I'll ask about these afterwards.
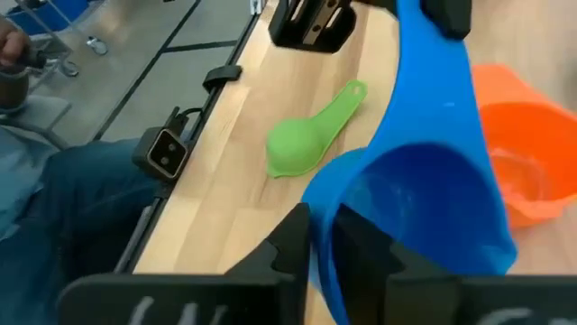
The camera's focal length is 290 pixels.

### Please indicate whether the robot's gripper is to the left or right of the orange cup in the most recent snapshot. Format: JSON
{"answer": "left"}

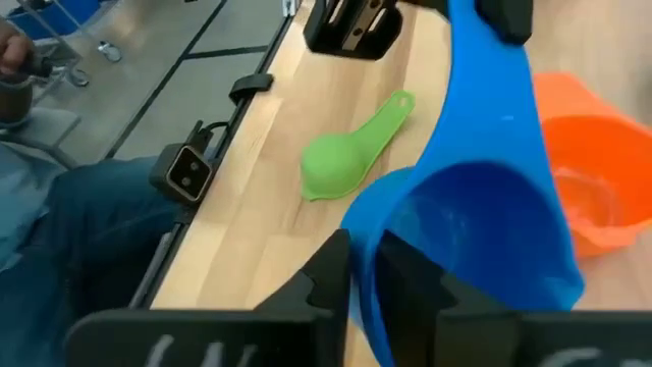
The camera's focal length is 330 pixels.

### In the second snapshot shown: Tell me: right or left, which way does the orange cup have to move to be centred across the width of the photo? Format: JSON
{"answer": "left"}

